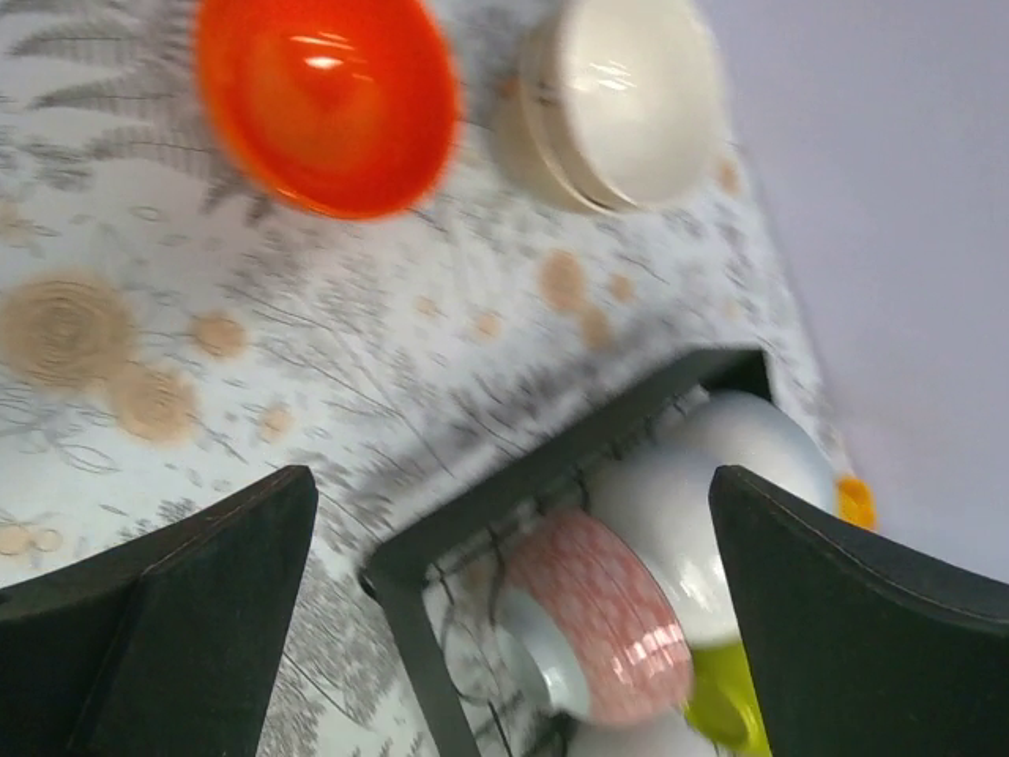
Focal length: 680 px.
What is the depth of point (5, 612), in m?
0.067
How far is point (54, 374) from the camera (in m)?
0.253
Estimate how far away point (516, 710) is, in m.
0.405
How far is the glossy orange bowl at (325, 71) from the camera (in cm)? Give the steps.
Actual size ≈ 10.3 cm
Opposite edges: (207, 109), (457, 109)
Size in pixels = 457 - 207 = 250 px
Distance from the camera = focal length · actual size / size in pixels = 680 · 10.3 / 250 = 28.0 cm
